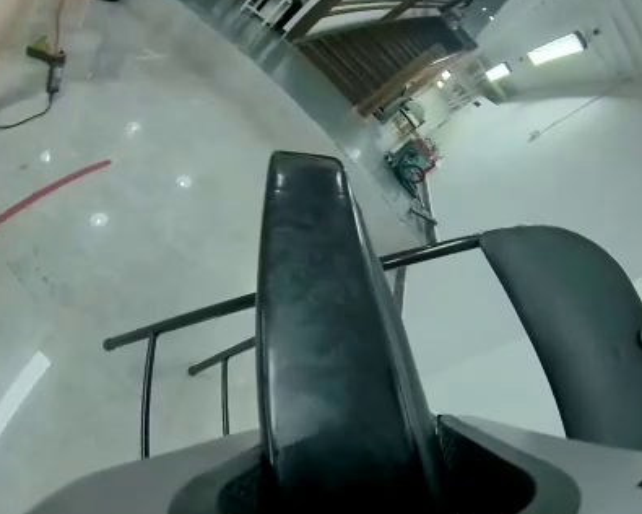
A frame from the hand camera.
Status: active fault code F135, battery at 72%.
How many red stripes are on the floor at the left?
Just one
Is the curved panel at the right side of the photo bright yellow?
No, the curved panel at the right is dark grey or black.
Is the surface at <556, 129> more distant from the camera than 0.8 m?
Yes
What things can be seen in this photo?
There is a long black gripper part, dark metal bars, a curved dark panel, a shiny pale floor with a red line, a cable, a wooden structure, a white wall and ceiling lights.
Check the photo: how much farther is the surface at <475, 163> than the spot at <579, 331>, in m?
About 2.18 m
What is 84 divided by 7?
12
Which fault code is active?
F135
